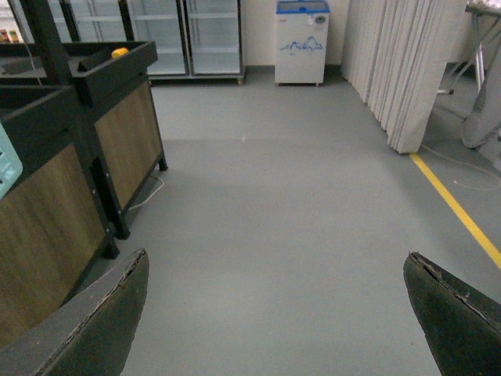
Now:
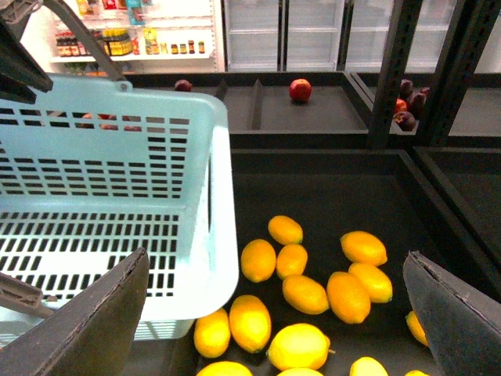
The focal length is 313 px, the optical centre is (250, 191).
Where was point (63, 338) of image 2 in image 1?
on the gripper
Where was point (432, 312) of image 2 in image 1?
on the gripper
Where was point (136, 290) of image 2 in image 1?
on the gripper
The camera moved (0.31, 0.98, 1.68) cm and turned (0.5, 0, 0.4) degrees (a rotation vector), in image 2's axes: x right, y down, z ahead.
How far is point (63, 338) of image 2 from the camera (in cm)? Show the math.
Match in image 1: it moves with the camera, so can't triangulate
Estimated depth ≈ 6.3 cm
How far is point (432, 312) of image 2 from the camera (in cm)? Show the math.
Match in image 1: it moves with the camera, so can't triangulate
Estimated depth ≈ 8.7 cm
